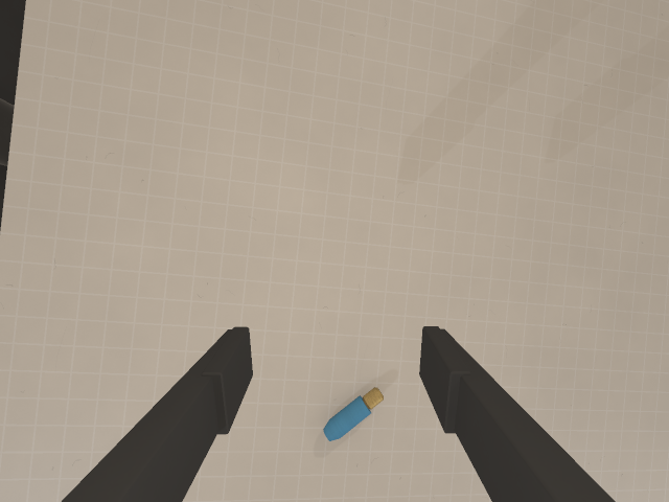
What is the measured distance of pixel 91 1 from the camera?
0.626 ft

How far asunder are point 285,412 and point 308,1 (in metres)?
0.302

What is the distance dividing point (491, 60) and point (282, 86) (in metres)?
0.171

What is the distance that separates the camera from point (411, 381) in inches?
8.83

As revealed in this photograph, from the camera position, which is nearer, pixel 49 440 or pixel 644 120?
pixel 49 440

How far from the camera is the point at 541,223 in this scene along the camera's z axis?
241mm

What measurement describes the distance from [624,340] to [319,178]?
30.0 cm

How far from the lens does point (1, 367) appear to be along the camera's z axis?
0.604 ft

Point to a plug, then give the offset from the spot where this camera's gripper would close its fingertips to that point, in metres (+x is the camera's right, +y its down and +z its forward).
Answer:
[352, 414], offset (0.012, 0.072, 0.077)

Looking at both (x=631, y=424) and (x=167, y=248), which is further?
(x=631, y=424)

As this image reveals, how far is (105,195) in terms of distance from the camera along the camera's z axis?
192 millimetres

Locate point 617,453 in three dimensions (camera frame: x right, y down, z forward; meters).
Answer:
(0.248, 0.177, 0.252)

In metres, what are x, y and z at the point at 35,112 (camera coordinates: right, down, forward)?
(-0.194, -0.090, 0.186)

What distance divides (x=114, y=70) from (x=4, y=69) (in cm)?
45.1

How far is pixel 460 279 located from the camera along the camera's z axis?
230mm

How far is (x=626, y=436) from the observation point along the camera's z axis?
0.254 m

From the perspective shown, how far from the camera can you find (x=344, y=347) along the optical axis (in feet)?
0.710
